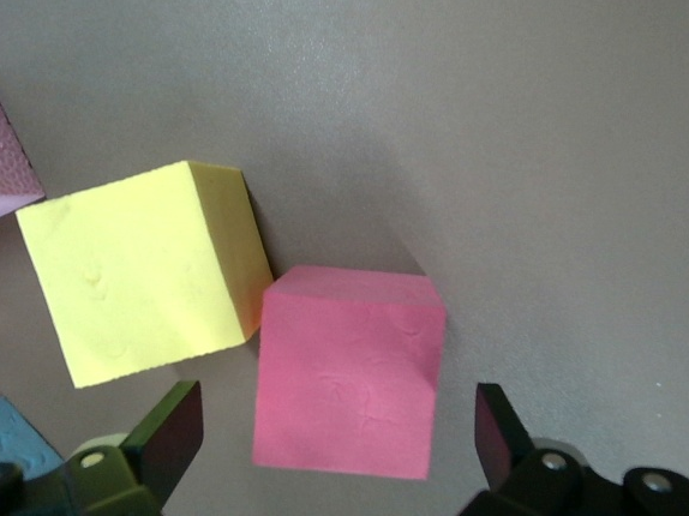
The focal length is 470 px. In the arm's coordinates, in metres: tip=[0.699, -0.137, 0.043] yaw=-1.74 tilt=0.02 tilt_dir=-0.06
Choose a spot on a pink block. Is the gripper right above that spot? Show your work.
Pink block: at (352, 339)
Going straight down, the gripper lands at: (338, 408)
Gap right in the picture ≈ 0.006 m
Gap up in the picture ≈ 0.028 m
Picture right, in the arm's axes = (cos(yaw), sin(yaw)) = (cos(-1.74), sin(-1.74)) = (-0.168, -0.986)
Picture up, in the arm's axes = (-sin(yaw), cos(yaw)) = (0.986, -0.168)
Move = gap right × picture right + gap up × picture up = 0.006 × (-0.168, -0.986) + 0.028 × (0.986, -0.168) = (0.027, -0.011) m
Goal = tip + move = (0.699, -0.137) + (0.027, -0.011) = (0.726, -0.148) m
Distance to move = √(0.027² + (-0.011)²) = 0.029 m
Lined up (within 0.02 m)? 0.029 ≥ 0.02, so no
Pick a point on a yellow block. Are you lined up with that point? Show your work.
Yellow block: at (151, 264)
Going straight down, the gripper lands at: (338, 408)
Gap right in the picture ≈ -0.058 m
Gap up in the picture ≈ 0.054 m
Picture right, in the arm's axes = (cos(yaw), sin(yaw)) = (cos(-1.74), sin(-1.74)) = (-0.168, -0.986)
Picture up, in the arm's axes = (-sin(yaw), cos(yaw)) = (0.986, -0.168)
Move = gap right × picture right + gap up × picture up = -0.058 × (-0.168, -0.986) + 0.054 × (0.986, -0.168) = (0.063, 0.048) m
Goal = tip + move = (0.699, -0.137) + (0.063, 0.048) = (0.762, -0.089) m
Distance to move = √(0.063² + 0.048²) = 0.079 m
Lined up (within 0.02 m)? 0.079 ≥ 0.02, so no
